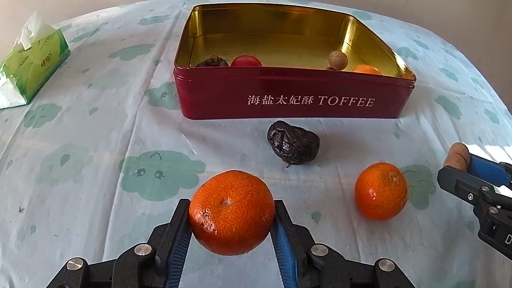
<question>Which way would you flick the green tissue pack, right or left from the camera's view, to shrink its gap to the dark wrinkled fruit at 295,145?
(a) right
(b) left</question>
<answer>(a) right</answer>
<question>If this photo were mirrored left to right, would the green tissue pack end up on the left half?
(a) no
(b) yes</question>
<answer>(a) no</answer>
